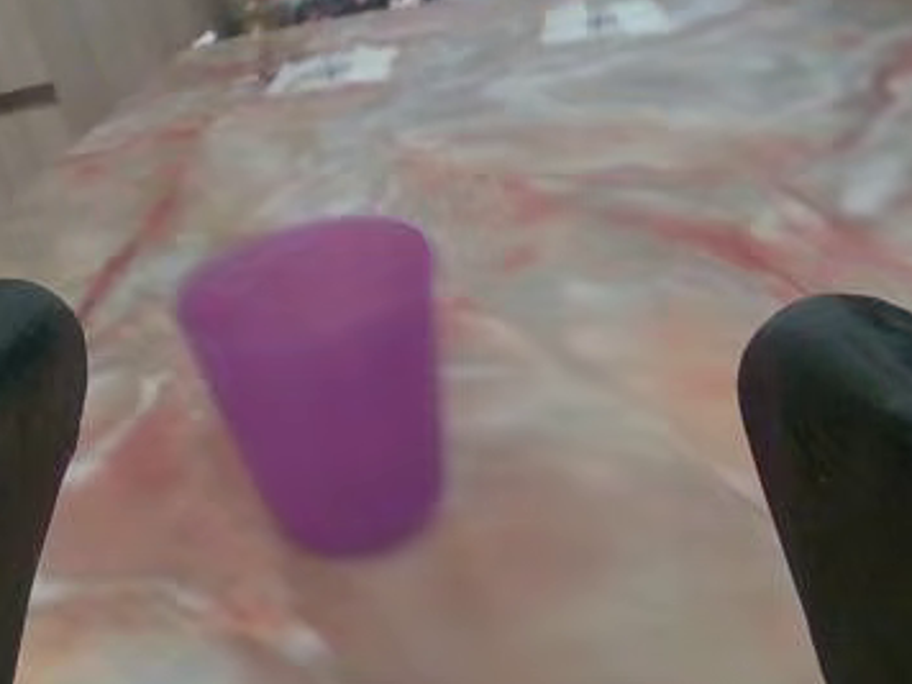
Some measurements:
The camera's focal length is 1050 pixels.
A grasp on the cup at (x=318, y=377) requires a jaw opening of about 2.4 inches.
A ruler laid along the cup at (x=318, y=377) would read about 3.7 inches.
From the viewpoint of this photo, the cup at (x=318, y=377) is 10.0 inches away.
